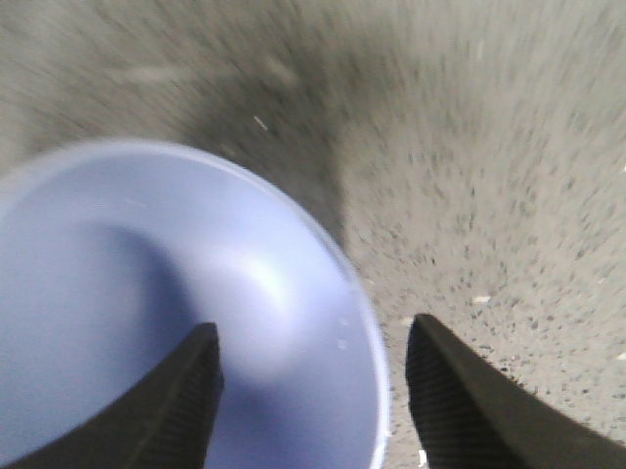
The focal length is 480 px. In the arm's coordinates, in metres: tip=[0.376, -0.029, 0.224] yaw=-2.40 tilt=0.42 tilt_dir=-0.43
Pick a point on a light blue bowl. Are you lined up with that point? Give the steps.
Light blue bowl: pixel (135, 241)
Spot straight below the gripper: (341, 322)
Gap right in the image ≈ -0.090 m
Gap up in the image ≈ 0.029 m
Image right, in the arm's axes = (cos(yaw), sin(yaw)) = (cos(-2.40), sin(-2.40)) = (-0.737, -0.675)
Image up, in the arm's axes = (-sin(yaw), cos(yaw)) = (0.675, -0.737)
Move = gap right × image right + gap up × image up = -0.090 × (-0.737, -0.675) + 0.029 × (0.675, -0.737) = (0.086, 0.039) m
Goal = tip + move = (0.376, -0.029) + (0.086, 0.039) = (0.462, 0.010) m
Distance to move = √(0.086² + 0.039²) = 0.094 m
Lined up (within 0.02 m)? 0.094 ≥ 0.02, so no
